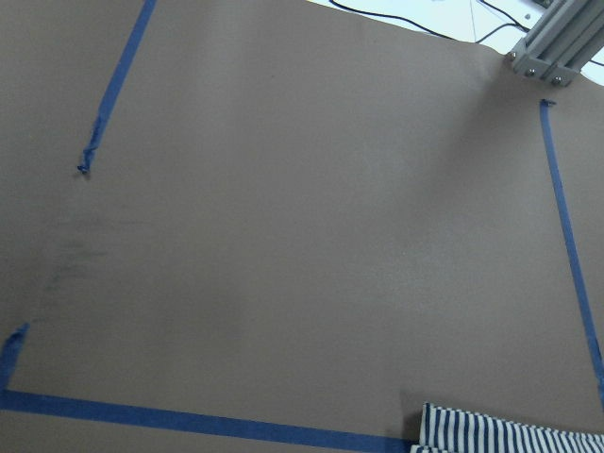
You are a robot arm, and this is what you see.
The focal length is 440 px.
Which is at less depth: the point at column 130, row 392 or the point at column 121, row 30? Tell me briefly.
The point at column 130, row 392 is in front.
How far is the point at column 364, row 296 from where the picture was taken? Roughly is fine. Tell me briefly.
Approximately 12 in.
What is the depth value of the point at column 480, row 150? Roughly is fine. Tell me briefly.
About 16 in from the camera.
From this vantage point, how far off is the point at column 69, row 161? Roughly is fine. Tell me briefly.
Around 12 in.
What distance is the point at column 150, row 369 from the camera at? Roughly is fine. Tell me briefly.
I'd say 10 in.
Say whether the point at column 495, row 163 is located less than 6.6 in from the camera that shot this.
No.
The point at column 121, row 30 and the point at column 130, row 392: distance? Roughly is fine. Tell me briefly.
It's about 12 in.
